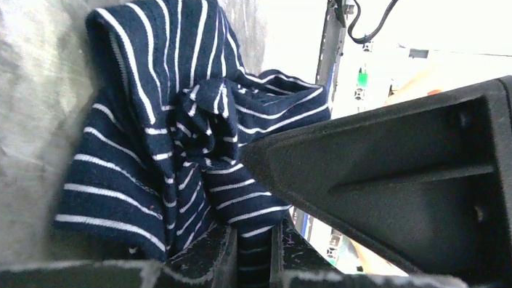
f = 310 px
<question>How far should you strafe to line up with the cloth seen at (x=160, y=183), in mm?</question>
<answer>It comes to 26 mm to the left.</answer>
